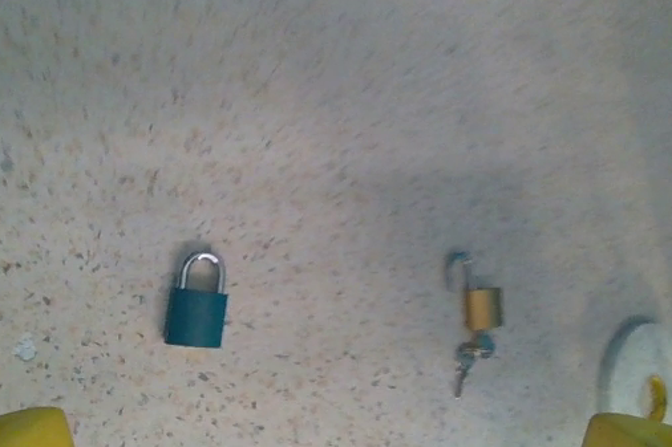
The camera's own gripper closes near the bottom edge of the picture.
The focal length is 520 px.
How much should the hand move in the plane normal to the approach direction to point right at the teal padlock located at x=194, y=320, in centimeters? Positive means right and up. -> -5.6, -5.4
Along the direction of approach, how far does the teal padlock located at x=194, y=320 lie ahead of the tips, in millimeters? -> 115
